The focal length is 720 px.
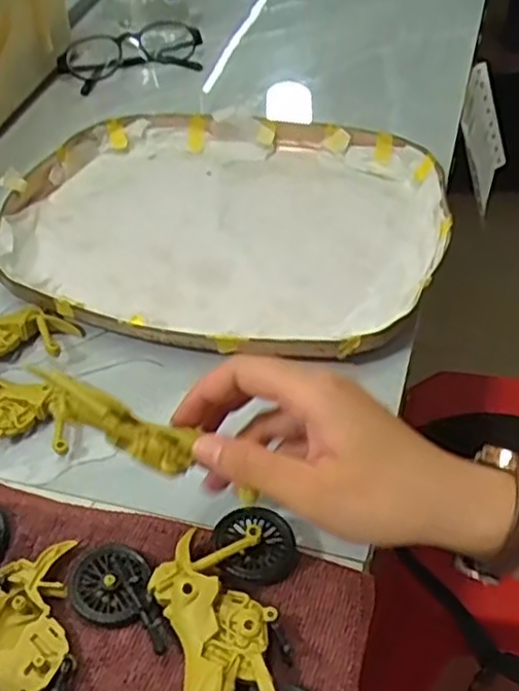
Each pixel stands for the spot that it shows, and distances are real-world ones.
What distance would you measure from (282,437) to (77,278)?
0.694 ft

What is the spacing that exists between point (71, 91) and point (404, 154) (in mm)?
303

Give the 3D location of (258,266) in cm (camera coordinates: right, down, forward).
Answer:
(0.0, -5.0, 47.7)

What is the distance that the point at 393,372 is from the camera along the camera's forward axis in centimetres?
42.3

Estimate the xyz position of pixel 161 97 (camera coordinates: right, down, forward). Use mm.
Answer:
(-90, -224, 686)

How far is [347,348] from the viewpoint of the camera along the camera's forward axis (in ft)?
1.34

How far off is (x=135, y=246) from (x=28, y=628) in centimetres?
27.4

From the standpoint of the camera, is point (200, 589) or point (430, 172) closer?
point (200, 589)

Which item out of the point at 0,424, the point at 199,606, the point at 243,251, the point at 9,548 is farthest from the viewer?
the point at 243,251

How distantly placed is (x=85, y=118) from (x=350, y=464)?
48.0cm

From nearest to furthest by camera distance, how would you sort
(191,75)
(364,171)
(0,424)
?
(0,424), (364,171), (191,75)

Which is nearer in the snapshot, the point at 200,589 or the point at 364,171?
the point at 200,589

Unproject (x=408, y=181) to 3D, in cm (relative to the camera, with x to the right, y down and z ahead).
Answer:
(10.5, -11.5, 52.7)

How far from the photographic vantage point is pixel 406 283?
460 mm

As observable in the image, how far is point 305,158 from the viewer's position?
561 mm

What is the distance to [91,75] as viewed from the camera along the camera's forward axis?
2.147 ft

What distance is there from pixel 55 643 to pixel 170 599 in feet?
0.17

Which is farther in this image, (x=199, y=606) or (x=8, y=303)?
(x=8, y=303)

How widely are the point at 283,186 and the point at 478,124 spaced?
0.880ft

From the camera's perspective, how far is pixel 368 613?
0.31 metres

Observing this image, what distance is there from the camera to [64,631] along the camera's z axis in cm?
30.0

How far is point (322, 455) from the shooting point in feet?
0.94

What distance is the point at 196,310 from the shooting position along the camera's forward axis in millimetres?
457
